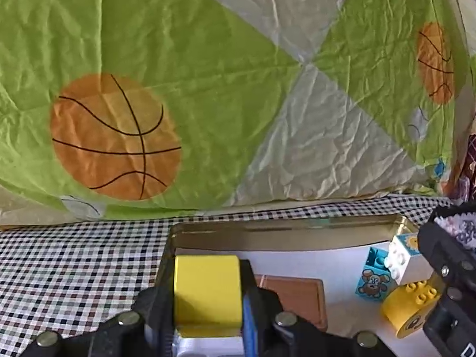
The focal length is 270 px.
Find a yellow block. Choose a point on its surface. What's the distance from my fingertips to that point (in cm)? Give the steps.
Where the fingertips would meet: pixel (206, 270), depth ≈ 13.1 cm
Yellow block: pixel (206, 283), depth ≈ 9.5 cm
Ahead = object depth - fingertip depth = 9.5 - 13.1 = -3.6 cm
Right of the fingertips ≈ 0.0 cm
Down from the fingertips ≈ -0.5 cm
Distance = sqrt(ahead^2 + right^2 + down^2) = sqrt((-3.6)^2 + 0.0^2 + (-0.5)^2) = 3.6 cm
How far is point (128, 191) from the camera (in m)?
0.33
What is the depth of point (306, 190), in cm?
37.8
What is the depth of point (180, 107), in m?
0.29
